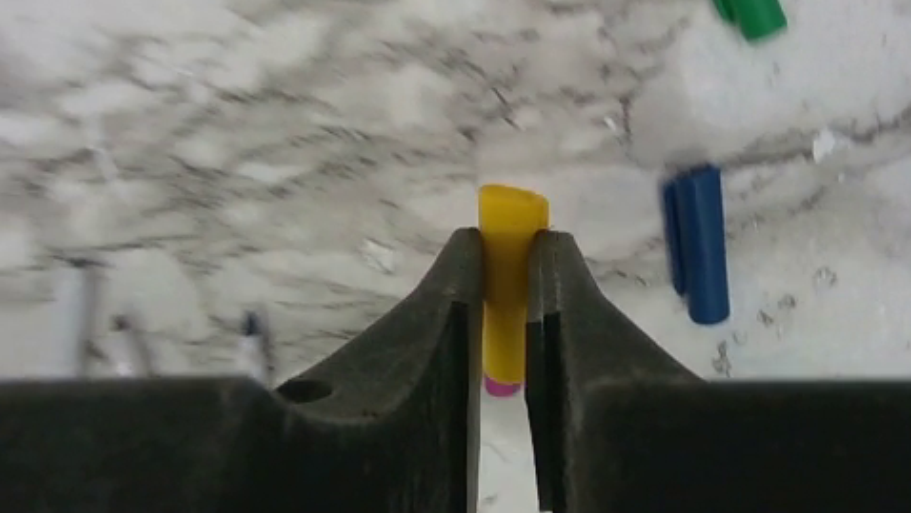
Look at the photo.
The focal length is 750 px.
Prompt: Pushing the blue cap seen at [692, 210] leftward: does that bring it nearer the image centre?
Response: yes

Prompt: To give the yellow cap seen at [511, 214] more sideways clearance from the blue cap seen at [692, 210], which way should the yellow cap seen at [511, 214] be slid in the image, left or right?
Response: left

